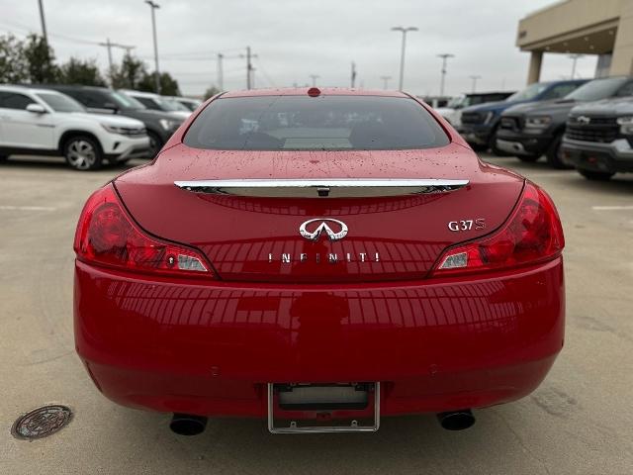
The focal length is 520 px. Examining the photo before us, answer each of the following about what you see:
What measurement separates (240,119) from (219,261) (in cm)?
111

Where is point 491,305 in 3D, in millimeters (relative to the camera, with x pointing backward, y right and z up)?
(-1602, 537, -209)

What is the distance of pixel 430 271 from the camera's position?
160 cm

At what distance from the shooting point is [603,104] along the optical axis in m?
7.56

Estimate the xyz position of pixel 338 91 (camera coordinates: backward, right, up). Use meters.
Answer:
(-2.94, 0.13, 0.82)

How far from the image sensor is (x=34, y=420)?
2.25 m

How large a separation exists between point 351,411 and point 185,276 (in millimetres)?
683

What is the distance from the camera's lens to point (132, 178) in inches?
73.0

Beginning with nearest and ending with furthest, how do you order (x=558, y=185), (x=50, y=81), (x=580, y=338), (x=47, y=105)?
(x=580, y=338)
(x=558, y=185)
(x=47, y=105)
(x=50, y=81)

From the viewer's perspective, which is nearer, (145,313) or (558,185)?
(145,313)

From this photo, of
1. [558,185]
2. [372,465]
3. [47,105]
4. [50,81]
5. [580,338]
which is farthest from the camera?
[50,81]

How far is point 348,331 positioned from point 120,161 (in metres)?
9.88

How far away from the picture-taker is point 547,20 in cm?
3225

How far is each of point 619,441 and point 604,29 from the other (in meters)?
31.1

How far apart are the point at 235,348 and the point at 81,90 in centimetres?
1265

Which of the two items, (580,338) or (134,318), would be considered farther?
(580,338)

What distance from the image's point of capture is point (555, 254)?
177 centimetres

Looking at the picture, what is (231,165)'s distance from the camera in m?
1.83

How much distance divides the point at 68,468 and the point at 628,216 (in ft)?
21.0

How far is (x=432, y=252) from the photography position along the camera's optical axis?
5.26 feet

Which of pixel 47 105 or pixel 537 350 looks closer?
pixel 537 350

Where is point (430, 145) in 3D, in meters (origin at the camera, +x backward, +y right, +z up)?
(-2.21, 0.48, 0.39)

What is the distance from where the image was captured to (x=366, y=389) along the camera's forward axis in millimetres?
1658
